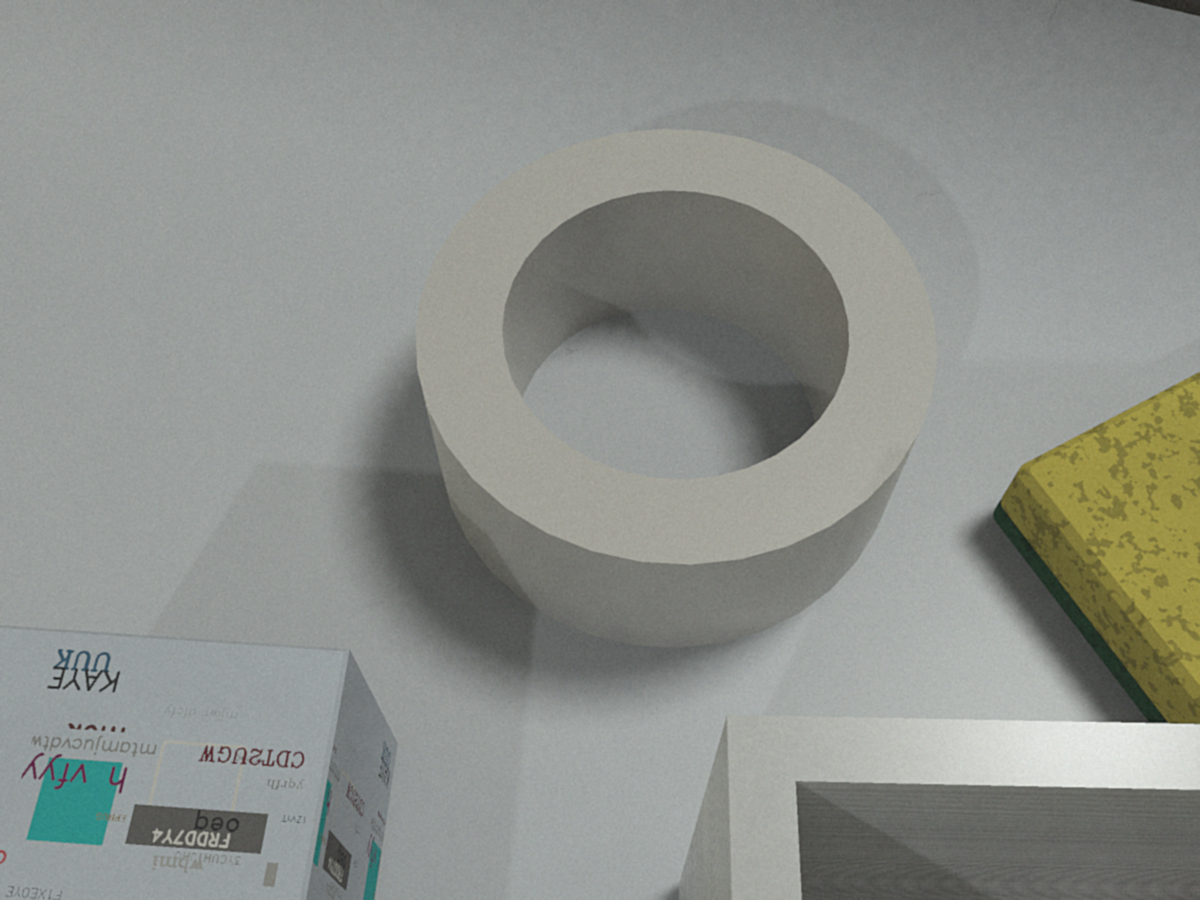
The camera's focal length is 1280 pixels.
### Please tell me the depth of the point at (x=1000, y=447) as seen from the camera. [meters]
0.320 meters

### Please tell me the depth of the point at (x=707, y=622) as seen from the camera. [meters]
0.282 meters

### Please tell me the depth of the point at (x=979, y=428) as seen from the camera. [meters]
0.322 meters

### Please tell me the depth of the point at (x=928, y=678) as seen from the camera. [meters]
0.291 meters

### Please tell me the depth of the point at (x=640, y=278) as seen from the camera. [meters]
0.327 meters

